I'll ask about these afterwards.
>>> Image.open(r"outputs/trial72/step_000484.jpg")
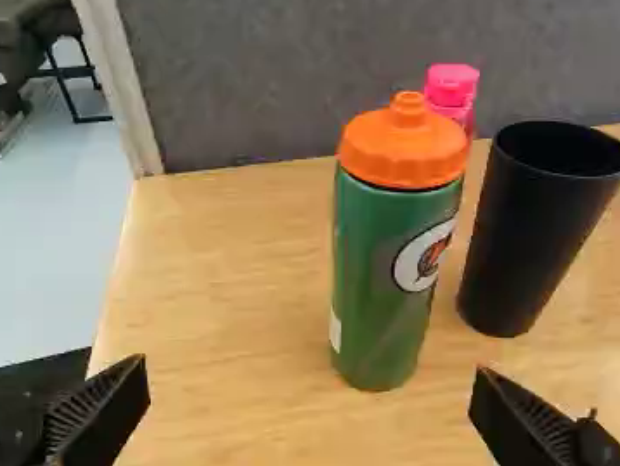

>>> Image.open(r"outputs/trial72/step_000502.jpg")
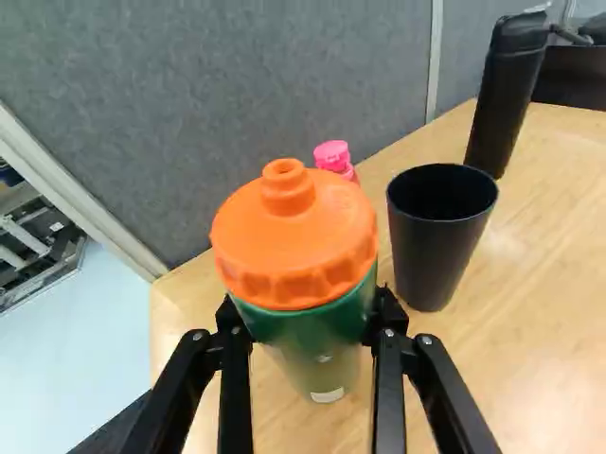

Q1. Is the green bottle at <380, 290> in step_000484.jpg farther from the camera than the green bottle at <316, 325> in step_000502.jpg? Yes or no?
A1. yes

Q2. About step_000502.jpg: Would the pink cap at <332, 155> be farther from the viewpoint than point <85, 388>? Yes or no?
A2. no

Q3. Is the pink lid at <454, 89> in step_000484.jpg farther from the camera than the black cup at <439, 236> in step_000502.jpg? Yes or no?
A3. yes

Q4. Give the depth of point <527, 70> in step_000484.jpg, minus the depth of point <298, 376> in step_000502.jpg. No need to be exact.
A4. 544 mm

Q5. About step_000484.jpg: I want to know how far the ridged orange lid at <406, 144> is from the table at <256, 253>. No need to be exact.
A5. about 285 mm

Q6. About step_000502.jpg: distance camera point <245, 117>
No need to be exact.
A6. about 432 mm

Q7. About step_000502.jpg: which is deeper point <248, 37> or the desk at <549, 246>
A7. point <248, 37>

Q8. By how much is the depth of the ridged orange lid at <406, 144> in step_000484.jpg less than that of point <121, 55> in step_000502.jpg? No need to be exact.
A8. 93 mm

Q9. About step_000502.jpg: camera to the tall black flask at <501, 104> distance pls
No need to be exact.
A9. about 346 mm

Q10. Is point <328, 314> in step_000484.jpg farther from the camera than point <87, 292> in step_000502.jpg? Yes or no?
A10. no

